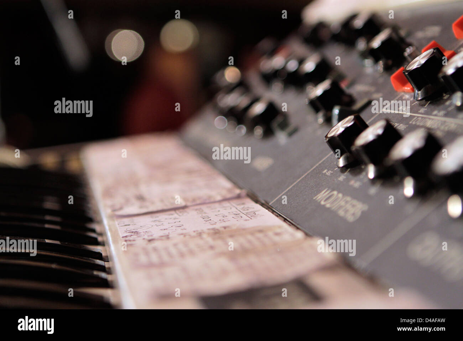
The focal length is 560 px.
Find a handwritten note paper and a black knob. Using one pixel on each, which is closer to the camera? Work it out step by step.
Handwritten note paper: at (196, 220), depth ≈ 24.4 cm
Black knob: at (414, 159), depth ≈ 19.0 cm
Comparison: 19.0 < 24.4
Answer: black knob
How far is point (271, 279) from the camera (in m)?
0.188
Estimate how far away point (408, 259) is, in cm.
18.2
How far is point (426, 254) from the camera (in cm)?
17.9
